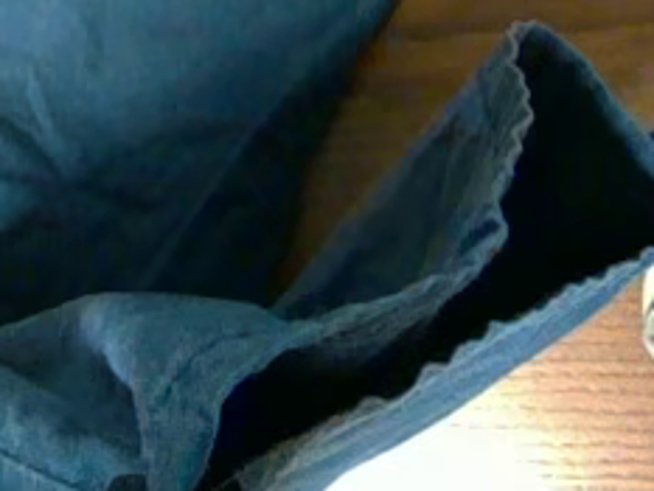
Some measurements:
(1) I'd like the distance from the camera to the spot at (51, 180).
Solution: about 13.2 in
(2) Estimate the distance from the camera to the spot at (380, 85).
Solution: about 12.3 in
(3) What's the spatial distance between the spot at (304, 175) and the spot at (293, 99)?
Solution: about 1.0 in
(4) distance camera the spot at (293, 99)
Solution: about 12.5 in
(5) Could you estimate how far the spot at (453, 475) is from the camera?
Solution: about 12.4 in
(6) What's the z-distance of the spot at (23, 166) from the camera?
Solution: about 13.3 in
